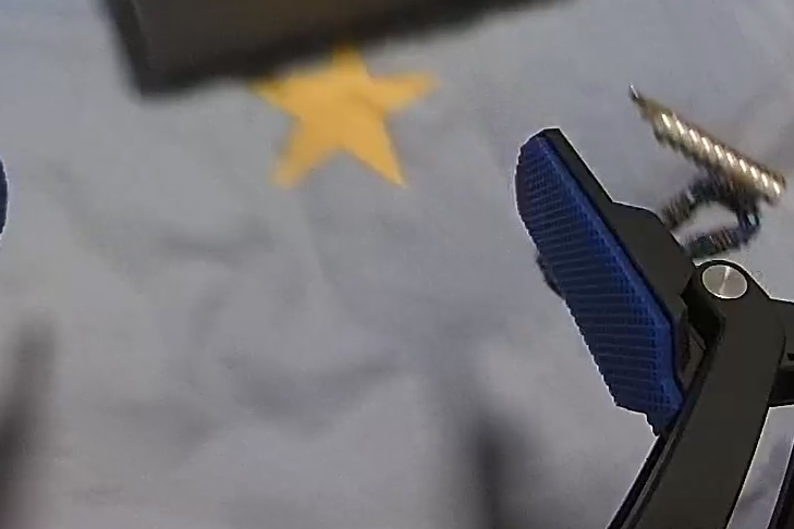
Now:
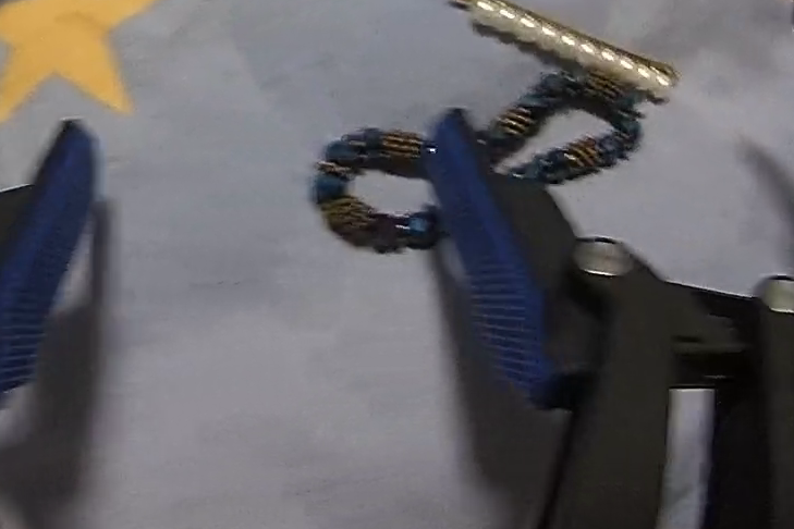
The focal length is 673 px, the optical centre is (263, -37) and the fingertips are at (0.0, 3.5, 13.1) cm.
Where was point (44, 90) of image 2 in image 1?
[332, 161]
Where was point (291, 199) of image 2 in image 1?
[524, 262]
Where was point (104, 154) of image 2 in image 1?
[385, 219]
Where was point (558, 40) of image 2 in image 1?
[711, 150]
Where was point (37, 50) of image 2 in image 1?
[322, 125]
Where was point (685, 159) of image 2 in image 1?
[786, 248]
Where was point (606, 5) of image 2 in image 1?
[743, 126]
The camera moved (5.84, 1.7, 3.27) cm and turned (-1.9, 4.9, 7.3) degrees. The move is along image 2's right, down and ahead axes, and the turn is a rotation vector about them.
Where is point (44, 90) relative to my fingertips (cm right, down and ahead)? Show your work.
Match in image 1: (332, 161)
Lens distortion: small
Corrected for the turn = (332, 161) rotated by (1.9, -4.9, -7.3) degrees = (297, 129)
Parallax in x = 297 − 44 = 253 px
Pixels from centre = 297 − 263 = 34 px
Depth = (focal length × move right − pixels from centre × move ahead) ÷ parallax = (673 × 5.84 − 34 × 3.27) ÷ 253 = (3930.32 − 111.18) ÷ 253 = 3819.14 ÷ 253 = 15.1 cm
Right of the camera ≈ -5.2 cm
Down from the camera ≈ 3.0 cm
Offset = (right, down, depth) − fingertips = (-5.2, 3.0, 15.1) − (0.0, 3.5, 13.1) = (-5.2, -0.5, 2.0) cm
Between the fingers? no
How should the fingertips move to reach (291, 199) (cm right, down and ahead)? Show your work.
Match in image 1: (524, 262)
Lens distortion: too large to triangulate
Depth ≈ 12.9 cm
Right of the camera ≈ 0.6 cm
Down from the camera ≈ 4.8 cm
Offset = (right, down, depth) − fingertips = (0.6, 4.8, 12.9) − (0.0, 3.5, 13.1) = (0.6, 1.3, -0.2) cm
Between the fingers? maybe
